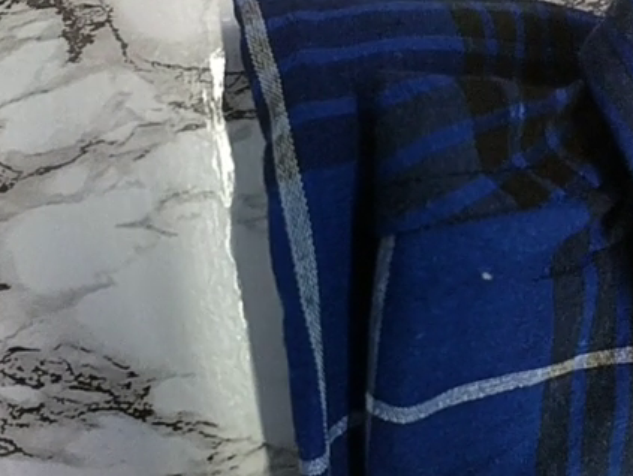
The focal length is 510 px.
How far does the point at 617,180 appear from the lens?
0.254 feet

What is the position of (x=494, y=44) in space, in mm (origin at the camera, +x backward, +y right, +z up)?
(-87, 33, 37)

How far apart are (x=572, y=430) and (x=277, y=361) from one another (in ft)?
0.194

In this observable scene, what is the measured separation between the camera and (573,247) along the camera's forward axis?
7.6 cm

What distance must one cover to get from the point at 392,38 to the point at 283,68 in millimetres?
20

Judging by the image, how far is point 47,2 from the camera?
88 mm

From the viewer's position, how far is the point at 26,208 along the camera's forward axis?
87mm

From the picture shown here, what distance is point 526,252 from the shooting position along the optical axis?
0.073 m

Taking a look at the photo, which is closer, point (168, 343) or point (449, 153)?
point (449, 153)

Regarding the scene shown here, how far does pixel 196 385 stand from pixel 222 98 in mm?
57

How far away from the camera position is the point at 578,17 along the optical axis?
0.098 meters

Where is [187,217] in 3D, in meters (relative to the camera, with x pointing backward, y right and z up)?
(-0.096, -0.025, 0.004)

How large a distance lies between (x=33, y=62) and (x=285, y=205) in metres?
0.063

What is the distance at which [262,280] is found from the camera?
9.9cm

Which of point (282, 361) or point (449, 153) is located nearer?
point (449, 153)

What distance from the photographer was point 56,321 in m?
0.088

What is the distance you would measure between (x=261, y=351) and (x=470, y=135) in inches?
2.27

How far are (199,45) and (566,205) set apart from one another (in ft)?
0.249

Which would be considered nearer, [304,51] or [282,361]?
[304,51]

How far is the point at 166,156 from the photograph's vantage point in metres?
0.095

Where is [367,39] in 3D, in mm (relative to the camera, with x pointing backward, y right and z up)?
(-80, 8, 33)
